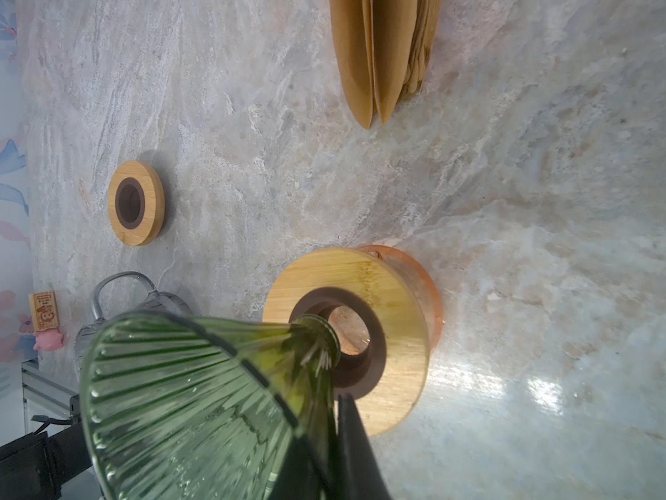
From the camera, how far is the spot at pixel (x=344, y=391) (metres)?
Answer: 0.154 m.
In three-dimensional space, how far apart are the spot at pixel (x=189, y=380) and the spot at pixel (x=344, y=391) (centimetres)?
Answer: 8.2 cm.
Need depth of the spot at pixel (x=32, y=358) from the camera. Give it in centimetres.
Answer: 58.3 cm.
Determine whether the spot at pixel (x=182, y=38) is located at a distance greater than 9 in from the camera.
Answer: Yes.
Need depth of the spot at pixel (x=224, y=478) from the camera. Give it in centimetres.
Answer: 11.2 cm.
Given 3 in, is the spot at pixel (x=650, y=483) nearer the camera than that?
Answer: No.
